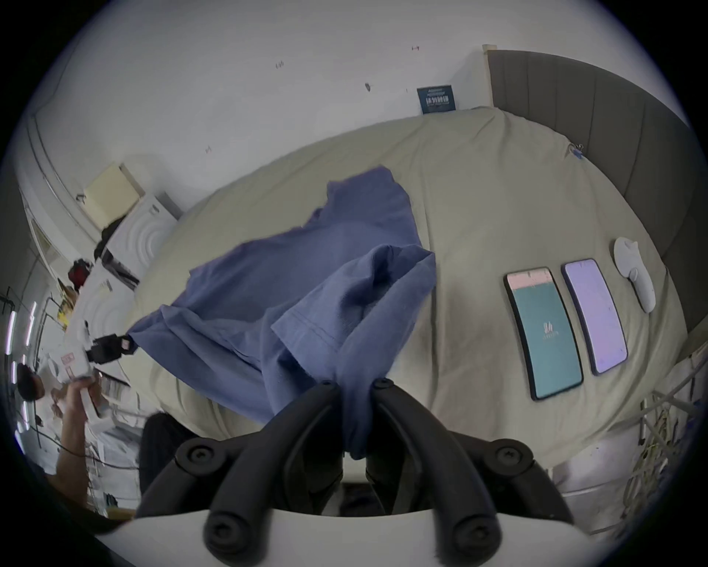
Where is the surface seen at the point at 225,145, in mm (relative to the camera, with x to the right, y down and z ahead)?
(-685, -733, 814)

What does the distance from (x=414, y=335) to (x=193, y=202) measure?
1.497m

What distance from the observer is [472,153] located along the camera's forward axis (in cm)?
30.6

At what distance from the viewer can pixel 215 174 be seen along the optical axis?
947mm

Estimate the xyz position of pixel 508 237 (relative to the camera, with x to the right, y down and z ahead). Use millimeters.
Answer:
(210, -62, 230)

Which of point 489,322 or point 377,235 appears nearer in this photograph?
point 489,322

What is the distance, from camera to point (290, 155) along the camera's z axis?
23.29 inches

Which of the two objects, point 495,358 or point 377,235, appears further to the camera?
point 377,235

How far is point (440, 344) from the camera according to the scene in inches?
8.52

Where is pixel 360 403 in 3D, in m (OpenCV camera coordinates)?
(0.003, 0.057, 0.089)

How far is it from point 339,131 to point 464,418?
0.780m

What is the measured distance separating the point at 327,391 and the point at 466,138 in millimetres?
493

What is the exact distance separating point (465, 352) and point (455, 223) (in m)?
0.175

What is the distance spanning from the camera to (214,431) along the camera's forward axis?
0.827 ft

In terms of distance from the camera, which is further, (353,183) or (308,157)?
(308,157)

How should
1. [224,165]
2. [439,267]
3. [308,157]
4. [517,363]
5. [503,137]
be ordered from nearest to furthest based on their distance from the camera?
[517,363] < [439,267] < [503,137] < [308,157] < [224,165]

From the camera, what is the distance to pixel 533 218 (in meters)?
0.223

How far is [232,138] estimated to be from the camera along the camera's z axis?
794 millimetres

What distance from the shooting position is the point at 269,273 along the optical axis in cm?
33.6

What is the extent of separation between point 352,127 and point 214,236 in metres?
0.548

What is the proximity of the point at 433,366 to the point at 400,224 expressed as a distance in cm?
19.7

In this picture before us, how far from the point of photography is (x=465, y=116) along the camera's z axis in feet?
1.174

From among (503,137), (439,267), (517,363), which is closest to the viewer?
(517,363)
